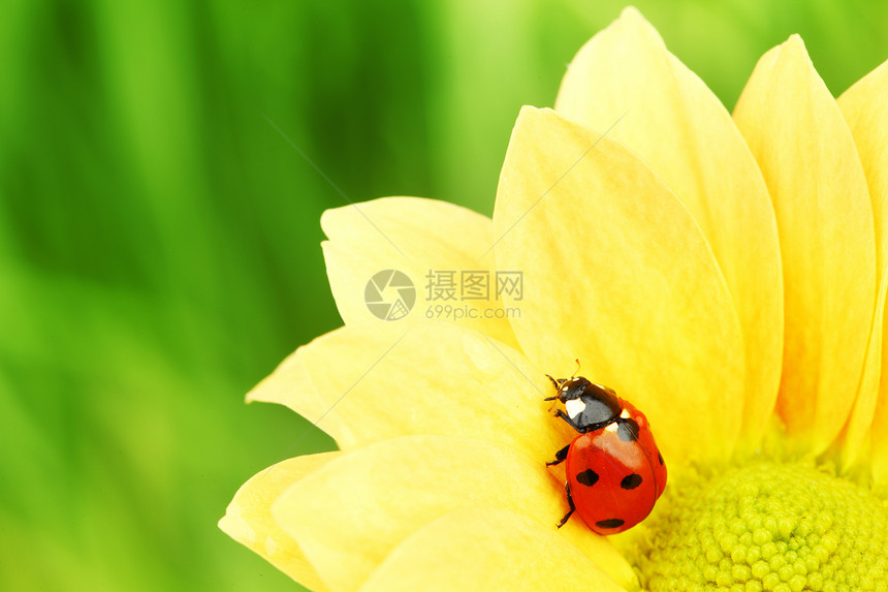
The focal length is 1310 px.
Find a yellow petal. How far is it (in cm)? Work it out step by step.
Position in the image: (692, 176)
Edge pixels: (611, 27), (775, 399)
Size in pixels = sqrt((775 - 611)**2 + (399 - 27)**2) = 407 px
Physical size ~ 1.8 cm
Depth = focal length * physical size / size in pixels = 1310 * 1.8 / 407 = 5.8 cm
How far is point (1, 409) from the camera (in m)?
0.07
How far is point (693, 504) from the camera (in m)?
0.06
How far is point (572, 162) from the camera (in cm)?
5.3
